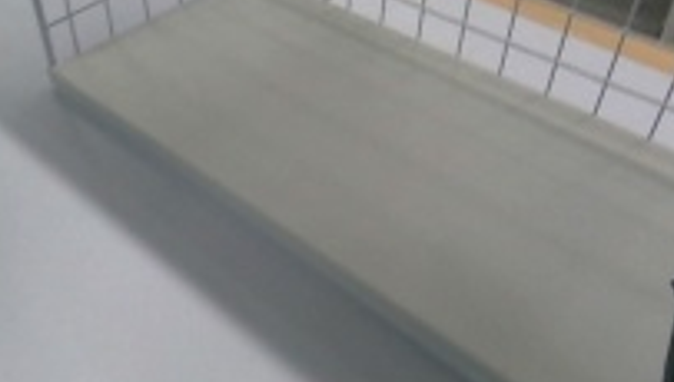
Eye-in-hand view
By my estimate, point [44, 270] is 0.29 m from the camera.
By my estimate, point [307, 161] is 0.33 m from the camera.
In camera coordinates, point [625, 161] has a depth of 0.34 m.
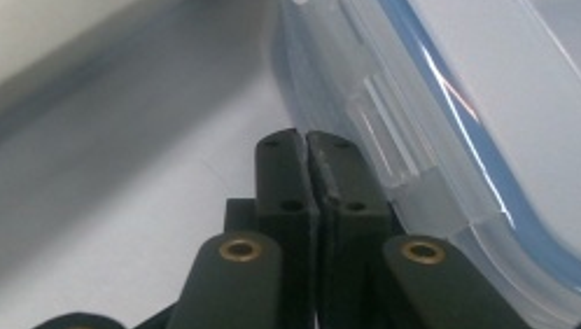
By my estimate, point [124, 313] is 0.12 m from the camera.
By my estimate, point [292, 278] is 0.08 m from the camera.
In camera coordinates, point [477, 285] has a depth of 0.07 m.
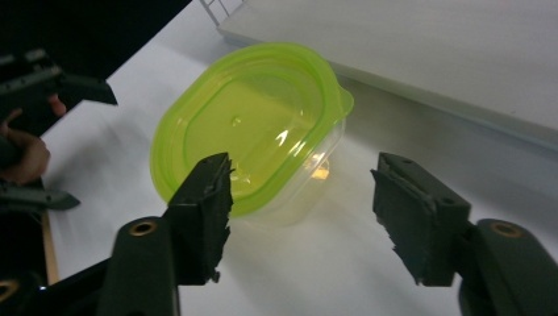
By my estimate, point [446, 236] is 0.07 m from the camera.
By my estimate, point [409, 54] is 0.18 m from the camera.
In camera coordinates, point [163, 92] has a depth of 0.31 m.
